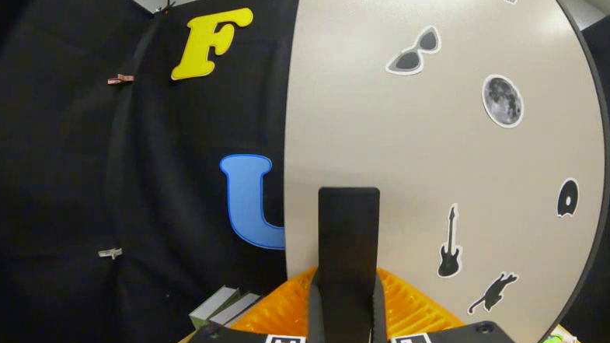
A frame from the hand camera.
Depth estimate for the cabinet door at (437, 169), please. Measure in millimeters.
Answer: 144 mm
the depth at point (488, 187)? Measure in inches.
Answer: 5.5 in
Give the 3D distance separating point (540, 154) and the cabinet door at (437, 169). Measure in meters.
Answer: 0.099 m
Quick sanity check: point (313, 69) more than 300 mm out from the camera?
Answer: no
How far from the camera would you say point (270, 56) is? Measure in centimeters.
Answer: 68.8 cm
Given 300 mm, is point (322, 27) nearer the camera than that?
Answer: yes
